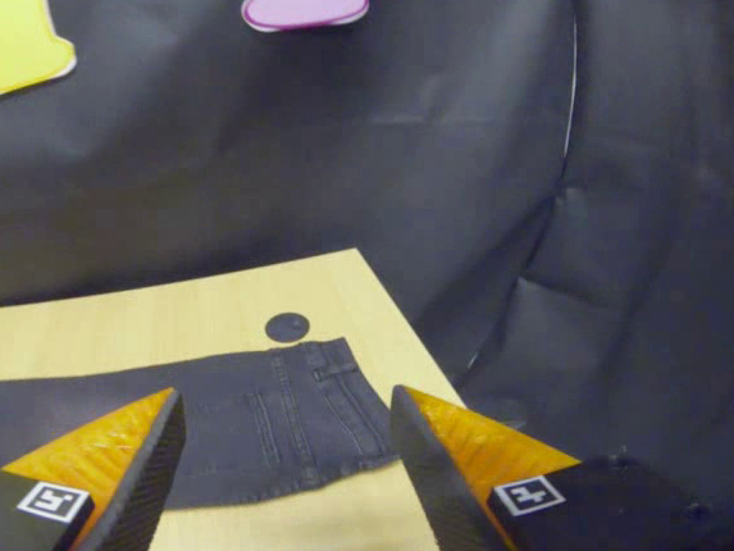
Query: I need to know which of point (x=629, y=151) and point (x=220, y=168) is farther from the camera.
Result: Point (x=629, y=151)
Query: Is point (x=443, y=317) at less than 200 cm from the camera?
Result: Yes
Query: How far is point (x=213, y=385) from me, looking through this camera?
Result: 40.2 cm
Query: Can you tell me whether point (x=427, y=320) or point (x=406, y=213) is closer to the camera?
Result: Point (x=406, y=213)
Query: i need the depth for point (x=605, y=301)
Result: 73.2 cm
